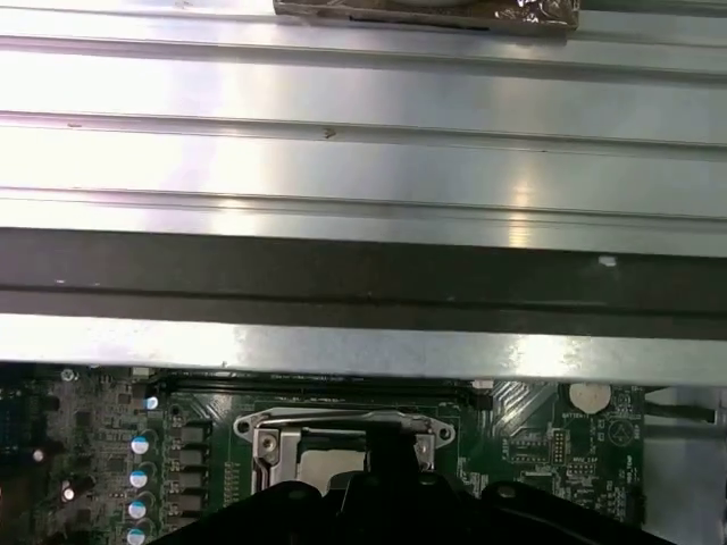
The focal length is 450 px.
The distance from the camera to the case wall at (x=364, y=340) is 6 cm.
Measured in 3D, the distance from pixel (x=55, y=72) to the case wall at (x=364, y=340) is 26 cm.
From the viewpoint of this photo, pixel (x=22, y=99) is 23 cm away.
